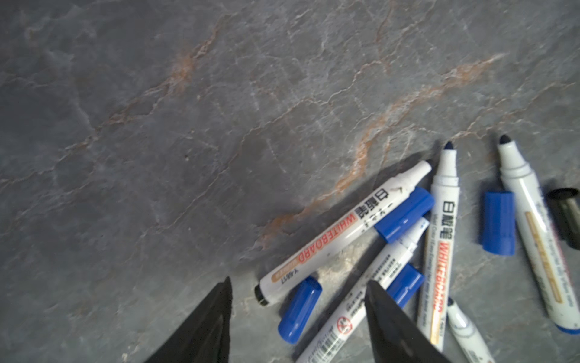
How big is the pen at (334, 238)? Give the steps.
Actual span ≈ 12.3 cm
Edge pixels: (257, 299), (429, 164)
Span in the image = √((429 − 257)² + (299 − 164)²) = 219 px
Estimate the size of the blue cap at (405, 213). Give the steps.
Actual span ≈ 3.5 cm
Edge pixels: (381, 236), (428, 193)
Span in the image = √((428 − 381)² + (236 − 193)²) = 64 px
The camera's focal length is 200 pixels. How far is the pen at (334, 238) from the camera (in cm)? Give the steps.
Depth = focal length × actual span / span in the image = 200 × 12.3 / 219 = 11.2 cm
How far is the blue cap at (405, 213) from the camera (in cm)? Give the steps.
Depth = focal length × actual span / span in the image = 200 × 3.5 / 64 = 10.9 cm
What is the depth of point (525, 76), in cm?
12.1
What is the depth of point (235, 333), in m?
0.133
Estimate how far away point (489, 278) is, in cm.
13.4
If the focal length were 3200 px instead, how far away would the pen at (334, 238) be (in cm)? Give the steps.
Depth = focal length × actual span / span in the image = 3200 × 12.3 / 219 = 179.7 cm
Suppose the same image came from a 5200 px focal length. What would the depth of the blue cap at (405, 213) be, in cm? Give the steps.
Depth = focal length × actual span / span in the image = 5200 × 3.5 / 64 = 284.4 cm
